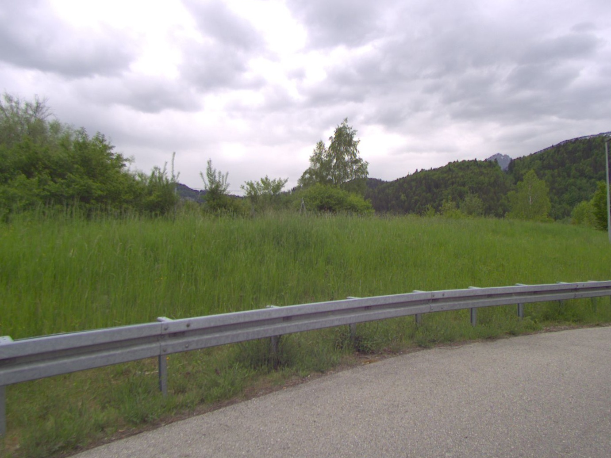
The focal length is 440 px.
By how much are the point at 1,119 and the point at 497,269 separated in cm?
1419

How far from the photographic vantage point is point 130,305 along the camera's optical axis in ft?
21.2

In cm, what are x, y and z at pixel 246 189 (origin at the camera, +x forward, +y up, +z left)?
(1801, 156, 241)

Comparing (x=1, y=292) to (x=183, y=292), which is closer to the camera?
(x=1, y=292)

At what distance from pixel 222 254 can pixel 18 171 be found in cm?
708

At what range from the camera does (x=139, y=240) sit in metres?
7.70

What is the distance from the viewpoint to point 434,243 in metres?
13.3

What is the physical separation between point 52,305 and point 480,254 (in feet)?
36.4

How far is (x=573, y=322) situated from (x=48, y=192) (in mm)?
12743

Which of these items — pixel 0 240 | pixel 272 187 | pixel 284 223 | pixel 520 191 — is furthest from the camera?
pixel 520 191

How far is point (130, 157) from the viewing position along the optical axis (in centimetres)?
1702

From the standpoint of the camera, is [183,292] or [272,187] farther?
[272,187]

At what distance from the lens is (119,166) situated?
1408cm

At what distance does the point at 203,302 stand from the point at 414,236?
8194 millimetres

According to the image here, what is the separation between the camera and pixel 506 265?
39.5 feet

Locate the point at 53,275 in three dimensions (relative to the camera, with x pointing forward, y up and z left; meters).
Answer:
(6.38, -0.65, 3.70)

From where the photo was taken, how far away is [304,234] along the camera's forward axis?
35.4ft

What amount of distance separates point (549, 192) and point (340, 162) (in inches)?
1284

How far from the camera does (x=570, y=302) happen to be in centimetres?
879

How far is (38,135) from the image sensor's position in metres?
13.1

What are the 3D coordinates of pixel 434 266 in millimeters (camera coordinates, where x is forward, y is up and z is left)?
(10311, -849, -3022)

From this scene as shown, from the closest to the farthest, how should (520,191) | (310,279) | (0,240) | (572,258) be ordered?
(0,240) → (310,279) → (572,258) → (520,191)

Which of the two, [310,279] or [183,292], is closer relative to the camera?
[183,292]
